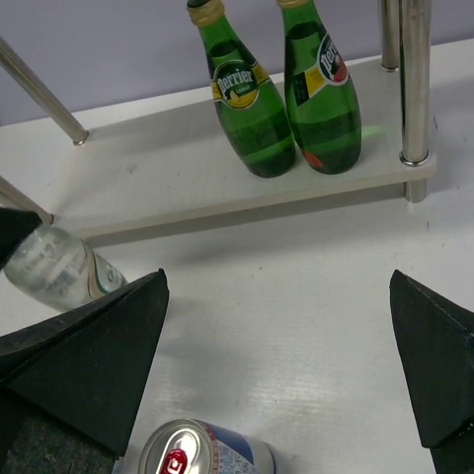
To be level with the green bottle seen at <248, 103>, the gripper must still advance 23.7cm.
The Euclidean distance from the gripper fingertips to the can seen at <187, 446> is 15.4cm.
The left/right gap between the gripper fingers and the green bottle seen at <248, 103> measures 3.5cm to the left.
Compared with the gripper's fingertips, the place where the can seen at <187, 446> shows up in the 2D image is lower.
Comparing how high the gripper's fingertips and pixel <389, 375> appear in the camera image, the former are higher.
